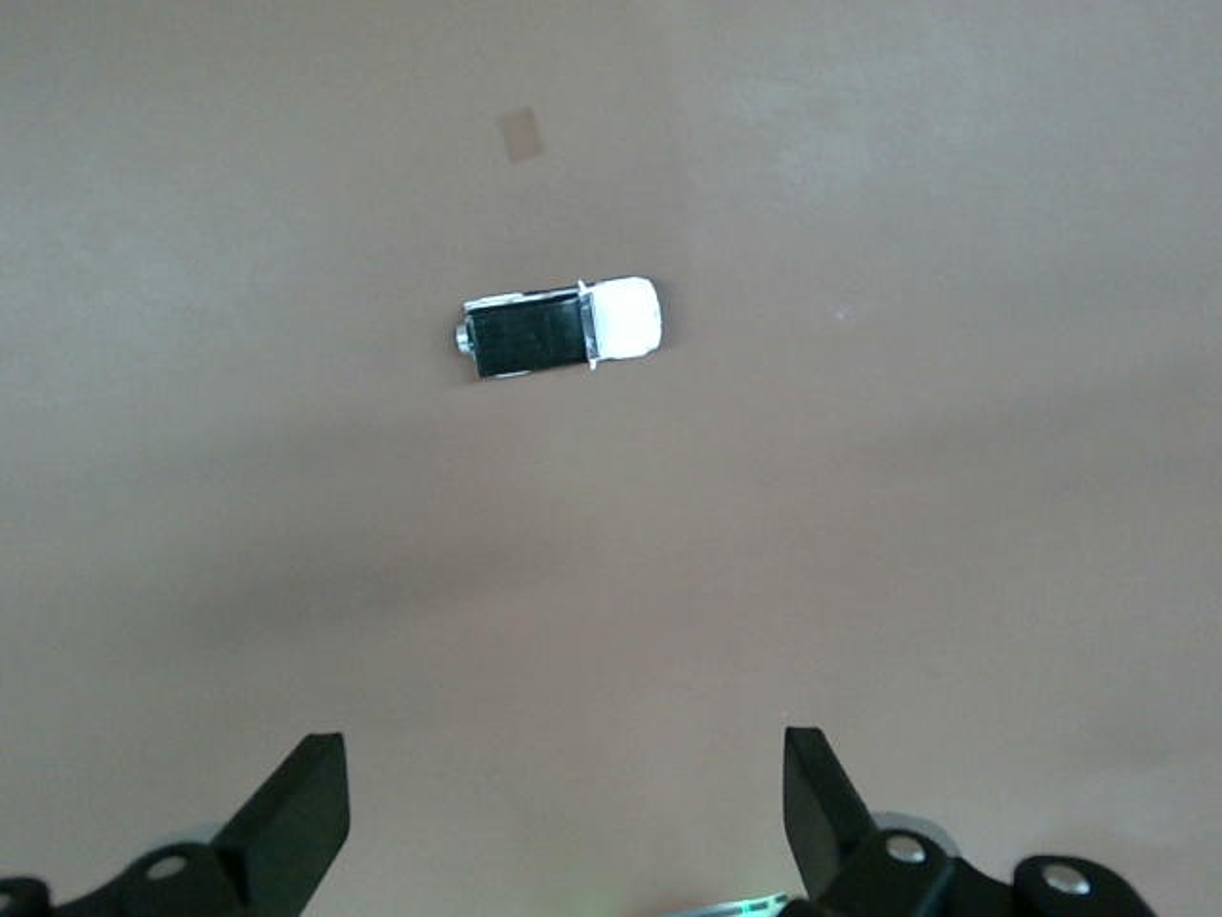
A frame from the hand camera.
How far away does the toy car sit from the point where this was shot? Close to 19.2 inches.
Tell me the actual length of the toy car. Estimated 5.3 inches.
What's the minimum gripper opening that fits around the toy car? I'd estimate 1.8 inches.
